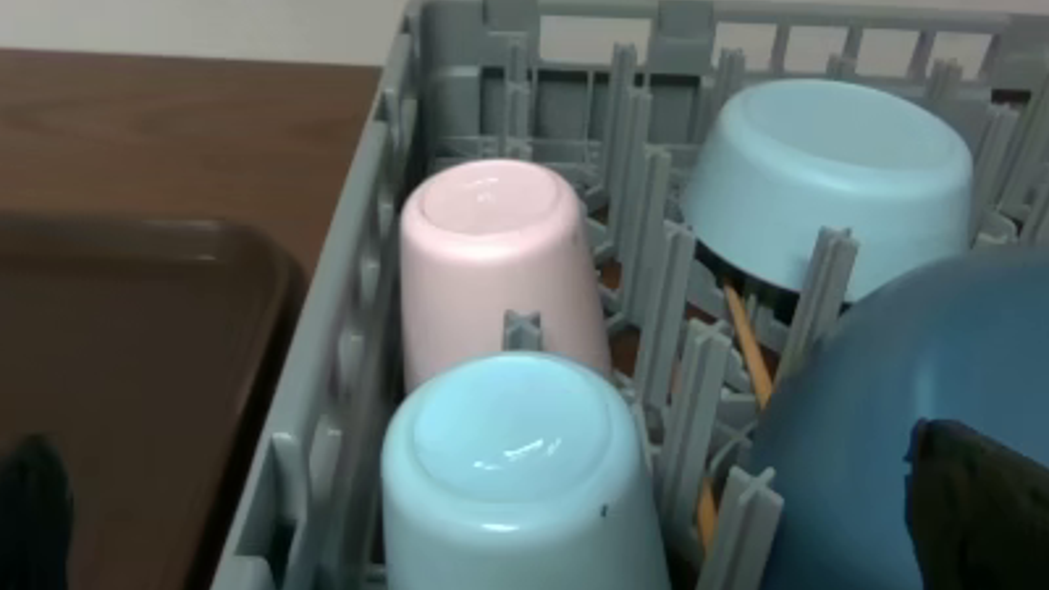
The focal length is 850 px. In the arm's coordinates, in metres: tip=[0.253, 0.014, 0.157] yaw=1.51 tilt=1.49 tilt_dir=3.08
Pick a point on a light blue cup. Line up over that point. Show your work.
Light blue cup: at (525, 575)
Going straight down, the gripper lands: below the picture
Offset right in the picture ≈ 0.011 m
Offset up in the picture ≈ 0.042 m
Picture right, in the arm's axes = (cos(yaw), sin(yaw)) = (cos(1.51), sin(1.51)) = (0.061, 0.998)
Picture up, in the arm's axes = (-sin(yaw), cos(yaw)) = (-0.998, 0.061)
Move = offset right × picture right + offset up × picture up = 0.011 × (0.061, 0.998) + 0.042 × (-0.998, 0.061) = (-0.041, 0.014) m
Goal = tip + move = (0.253, 0.014) + (-0.041, 0.014) = (0.212, 0.028) m
Length of the move = √((-0.041)² + 0.014²) = 0.043 m
Lined up before the move (within 0.02 m)? 0.043 ≥ 0.02, so no
